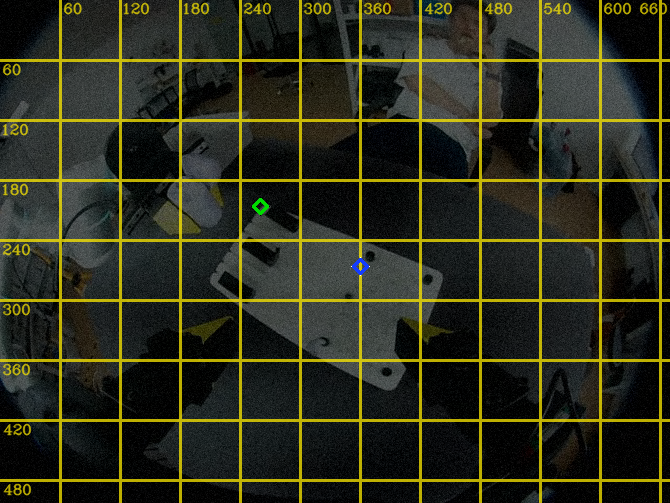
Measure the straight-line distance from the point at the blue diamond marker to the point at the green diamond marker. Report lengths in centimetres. 21 centimetres
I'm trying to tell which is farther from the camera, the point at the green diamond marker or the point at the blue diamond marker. The point at the green diamond marker
